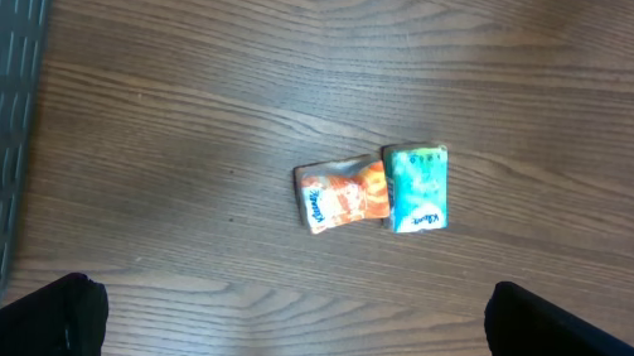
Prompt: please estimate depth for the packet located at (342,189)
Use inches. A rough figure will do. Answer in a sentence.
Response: I'd estimate 13 inches.

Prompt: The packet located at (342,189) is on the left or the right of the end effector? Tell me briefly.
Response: Easy: right.

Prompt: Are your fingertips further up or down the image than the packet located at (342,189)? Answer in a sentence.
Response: In the image, the fingertips appear further down.

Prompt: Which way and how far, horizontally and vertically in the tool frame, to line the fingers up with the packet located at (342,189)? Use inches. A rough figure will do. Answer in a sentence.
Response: You'd move 2 inches to the right and 4 inches down.

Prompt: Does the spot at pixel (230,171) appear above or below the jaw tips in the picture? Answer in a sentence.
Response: The spot at pixel (230,171) appears above the jaw tips in the picture.

